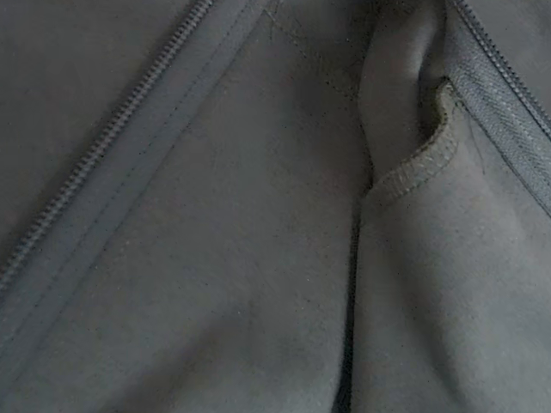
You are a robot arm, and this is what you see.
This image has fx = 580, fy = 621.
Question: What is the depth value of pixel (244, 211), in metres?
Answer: That's 0.175 m.

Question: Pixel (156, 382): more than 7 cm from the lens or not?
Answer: yes

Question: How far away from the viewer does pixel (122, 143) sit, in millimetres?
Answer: The camera is 157 mm from pixel (122, 143).

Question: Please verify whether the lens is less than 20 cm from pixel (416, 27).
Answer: yes

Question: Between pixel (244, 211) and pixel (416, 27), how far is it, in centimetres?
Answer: About 7.4 cm, straight-line.

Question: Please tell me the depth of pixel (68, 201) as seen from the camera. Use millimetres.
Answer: 150 mm from the camera.

